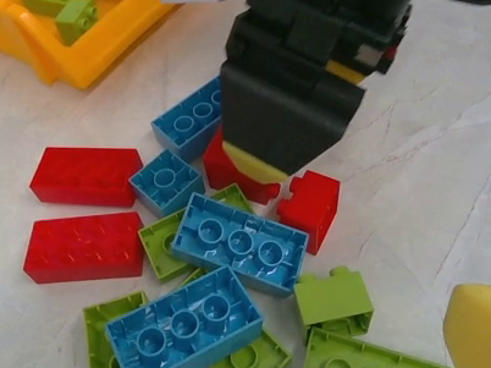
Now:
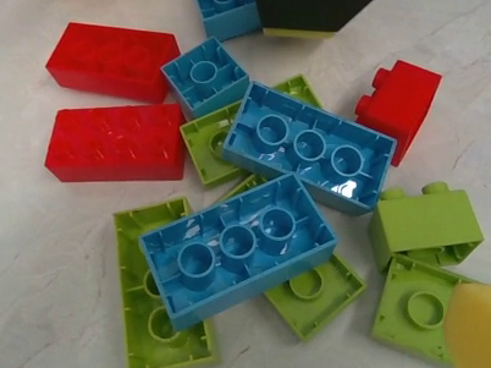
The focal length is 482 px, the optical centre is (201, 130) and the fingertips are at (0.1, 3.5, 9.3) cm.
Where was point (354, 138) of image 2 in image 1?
[278, 234]
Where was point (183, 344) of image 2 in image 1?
out of view
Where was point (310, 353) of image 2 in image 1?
out of view
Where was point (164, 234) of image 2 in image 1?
[125, 321]
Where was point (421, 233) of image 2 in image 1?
[327, 308]
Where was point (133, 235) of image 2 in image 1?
[100, 326]
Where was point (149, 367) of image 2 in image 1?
out of view
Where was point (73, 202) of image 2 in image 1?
[48, 301]
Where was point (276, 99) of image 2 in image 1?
[213, 206]
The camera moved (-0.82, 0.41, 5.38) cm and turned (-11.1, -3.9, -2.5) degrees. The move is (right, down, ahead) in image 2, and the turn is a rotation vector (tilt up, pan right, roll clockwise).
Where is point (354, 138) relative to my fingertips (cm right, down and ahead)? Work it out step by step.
In image 1: (278, 234)
Lens distortion: small
Corrected for the turn = (278, 234) rotated by (11.1, 3.9, 2.5) degrees = (307, 144)
Shift in x = 307 − 354 = -47 px
Pixels from centre = 307 − 201 = 106 px
Depth = (focal length × move right − pixels from centre × move ahead) / shift = (482 × (-0.82) − 106 × 5.38) / (-47) = (-395.24 − 570.28) / (-47) = -965.52 / (-47) = 20.5 cm
Right of the camera = (x − centre x) × depth / focal length = (354 − 201) × 20.5 / 482 = 6.5 cm
Down from the camera = (y − centre y) × depth / focal length = (138 − 130) × 20.5 / 482 = 0.3 cm
Offset = (right, down, depth) − fingertips = (6.5, 0.3, 20.5) − (0.1, 3.5, 9.3) = (6.4, -3.2, 11.2) cm
Between the fingers? no
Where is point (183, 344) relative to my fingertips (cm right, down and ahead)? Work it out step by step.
In image 1: out of view, so can't triangulate
Depth ≈ 18.1 cm
Right of the camera = (x − centre x) × depth / focal length = (183 − 201) × 18.1 / 482 = -0.7 cm
Down from the camera = (y − centre y) × depth / focal length = (344 − 130) × 18.1 / 482 = 8.0 cm
Offset = (right, down, depth) − fingertips = (-0.7, 8.0, 18.1) − (0.1, 3.5, 9.3) = (-0.8, 4.5, 8.8) cm
Between the fingers? no
